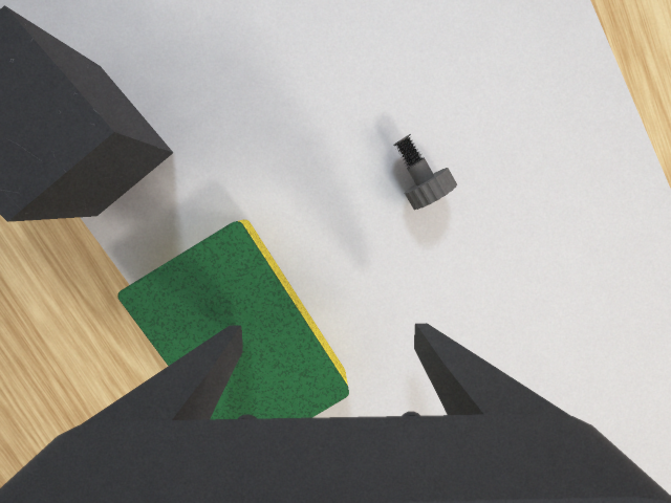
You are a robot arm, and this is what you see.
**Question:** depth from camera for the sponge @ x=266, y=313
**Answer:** 16.2 centimetres

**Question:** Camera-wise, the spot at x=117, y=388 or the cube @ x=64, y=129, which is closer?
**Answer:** The cube @ x=64, y=129

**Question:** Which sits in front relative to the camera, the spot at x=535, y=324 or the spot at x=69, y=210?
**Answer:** The spot at x=69, y=210

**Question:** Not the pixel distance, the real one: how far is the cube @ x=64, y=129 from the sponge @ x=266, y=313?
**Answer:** 10.5 centimetres

